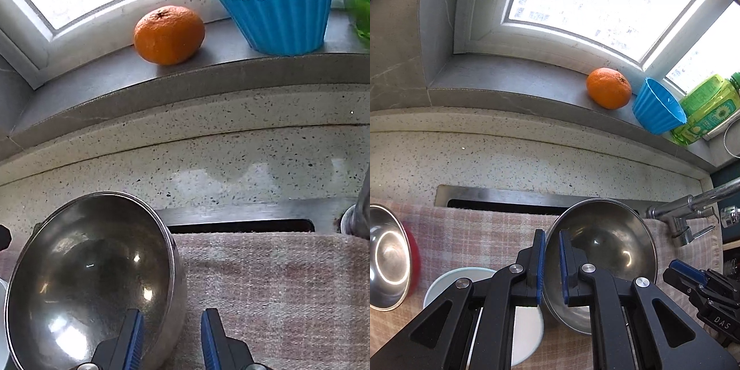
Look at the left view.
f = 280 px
Is the spot at pixel (3, 242) more in the foreground than the spot at pixel (92, 148)?
Answer:
Yep.
Depth to the spot at pixel (362, 257), please. I need it in mm. Digits only.
Answer:
173
Looking at this photo, what's the depth of the spot at pixel (55, 327)? I need it in mm. Digits only.
Answer:
167
From this vantage point, how far off is the spot at pixel (90, 260)? I need it in mm. Digits only.
Answer:
190
Q: distance between the spot at pixel (3, 242) and the spot at pixel (55, 327)? I need it in mm. Digits only.
Answer:
74
